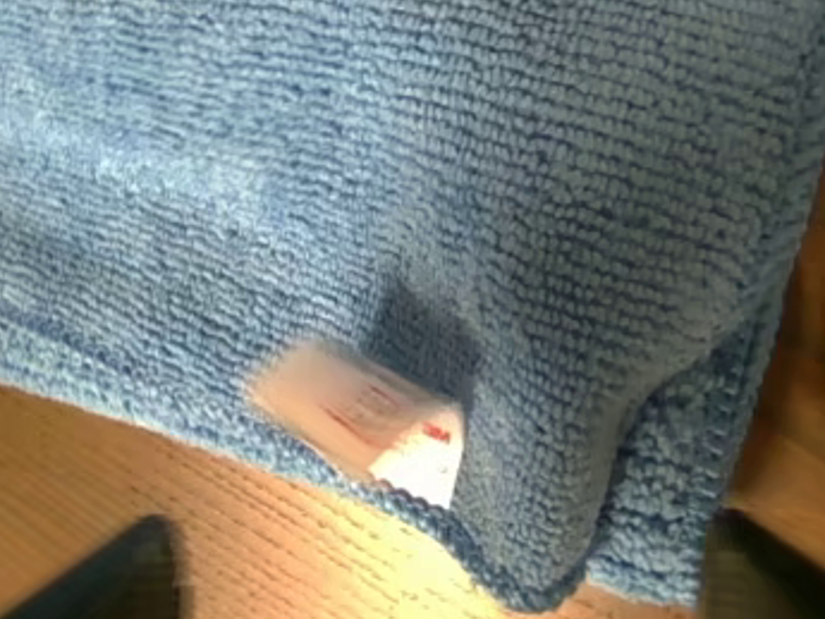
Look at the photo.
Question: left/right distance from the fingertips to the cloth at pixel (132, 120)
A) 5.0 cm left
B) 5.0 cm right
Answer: A

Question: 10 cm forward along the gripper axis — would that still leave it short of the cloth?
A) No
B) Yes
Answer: A

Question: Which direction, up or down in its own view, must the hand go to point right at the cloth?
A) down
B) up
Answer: B

